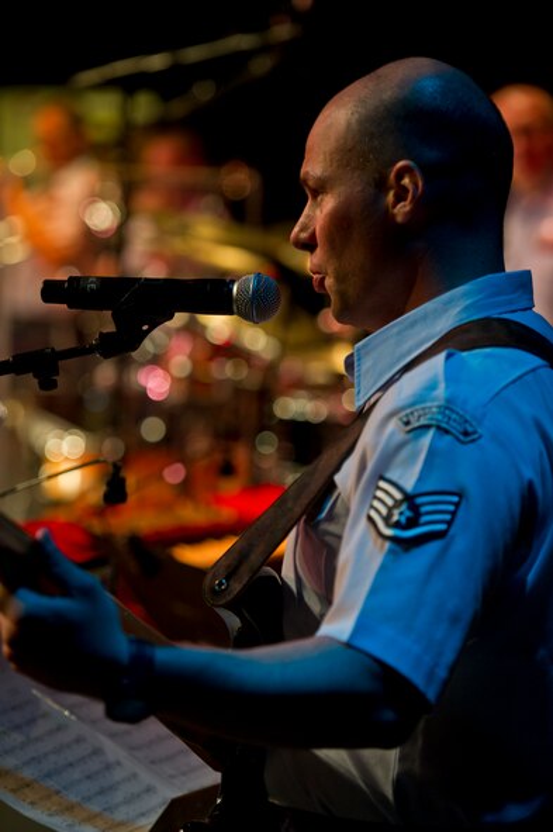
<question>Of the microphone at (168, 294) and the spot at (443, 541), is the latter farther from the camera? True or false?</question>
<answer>False</answer>
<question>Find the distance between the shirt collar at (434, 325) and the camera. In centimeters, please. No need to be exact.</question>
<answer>About 150 cm from the camera.</answer>
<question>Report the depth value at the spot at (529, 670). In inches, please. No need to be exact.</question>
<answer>57 in.</answer>
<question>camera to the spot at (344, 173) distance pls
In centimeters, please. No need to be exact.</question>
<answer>The camera is 153 cm from the spot at (344, 173).</answer>
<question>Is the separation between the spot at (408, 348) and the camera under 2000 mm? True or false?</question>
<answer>True</answer>
